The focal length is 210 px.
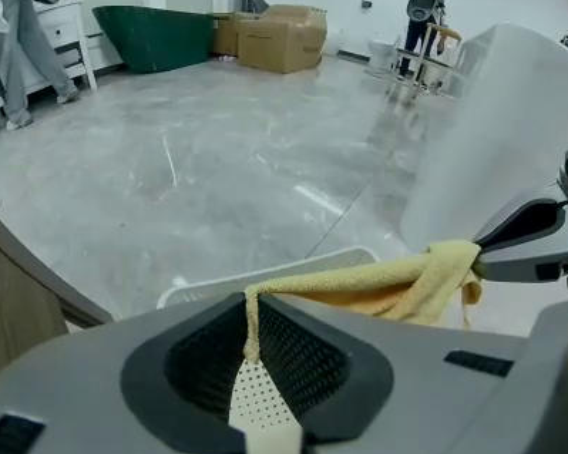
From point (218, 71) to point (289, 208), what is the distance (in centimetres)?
181.7

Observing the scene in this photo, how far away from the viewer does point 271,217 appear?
60.7 cm

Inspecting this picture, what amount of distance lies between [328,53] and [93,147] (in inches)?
176.03

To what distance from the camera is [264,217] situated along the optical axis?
0.603 m

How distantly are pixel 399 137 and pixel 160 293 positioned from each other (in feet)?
4.322

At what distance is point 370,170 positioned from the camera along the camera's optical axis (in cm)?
82.7

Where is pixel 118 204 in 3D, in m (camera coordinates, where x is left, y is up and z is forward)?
(0.509, 0.054, 0.551)

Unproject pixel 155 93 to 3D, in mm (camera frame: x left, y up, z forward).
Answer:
(911, 939, 1174)

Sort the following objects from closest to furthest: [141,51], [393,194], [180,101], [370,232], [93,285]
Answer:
[93,285] < [370,232] < [393,194] < [180,101] < [141,51]

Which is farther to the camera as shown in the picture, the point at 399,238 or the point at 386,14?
the point at 386,14

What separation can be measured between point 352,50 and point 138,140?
15.562ft

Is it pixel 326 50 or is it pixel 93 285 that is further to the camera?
pixel 326 50

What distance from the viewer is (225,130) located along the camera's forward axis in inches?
35.29

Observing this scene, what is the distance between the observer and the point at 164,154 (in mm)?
728

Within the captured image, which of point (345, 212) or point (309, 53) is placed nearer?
point (345, 212)

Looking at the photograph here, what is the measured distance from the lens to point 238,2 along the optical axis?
229.4 centimetres

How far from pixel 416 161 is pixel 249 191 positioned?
82.1 cm

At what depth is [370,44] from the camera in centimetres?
282.0

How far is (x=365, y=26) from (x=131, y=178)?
4929 millimetres

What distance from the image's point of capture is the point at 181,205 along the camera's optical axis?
1.923 ft

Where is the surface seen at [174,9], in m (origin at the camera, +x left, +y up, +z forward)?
(1.342, 2.737, 1.640)

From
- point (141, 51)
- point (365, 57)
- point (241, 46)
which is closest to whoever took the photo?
point (141, 51)

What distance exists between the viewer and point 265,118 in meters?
1.019
